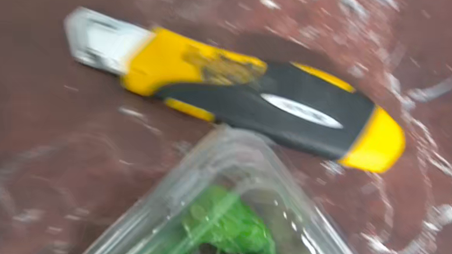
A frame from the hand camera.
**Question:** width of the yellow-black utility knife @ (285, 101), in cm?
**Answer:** 2.9 cm.

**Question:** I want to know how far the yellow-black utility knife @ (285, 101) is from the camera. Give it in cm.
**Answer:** 17.2 cm.

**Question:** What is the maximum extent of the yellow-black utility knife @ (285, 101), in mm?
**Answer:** 162 mm.

